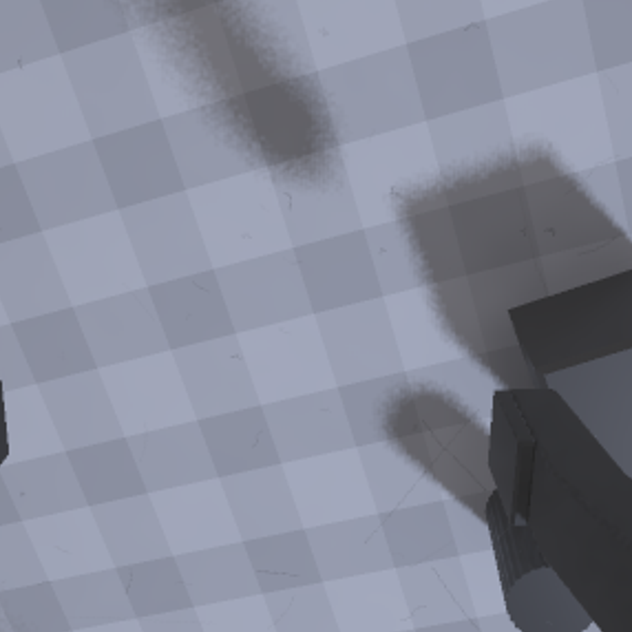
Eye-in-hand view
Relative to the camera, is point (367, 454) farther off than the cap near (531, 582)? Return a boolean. true
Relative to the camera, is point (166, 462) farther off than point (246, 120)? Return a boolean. true
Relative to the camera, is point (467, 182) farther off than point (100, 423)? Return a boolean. false
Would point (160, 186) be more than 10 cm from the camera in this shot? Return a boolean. true
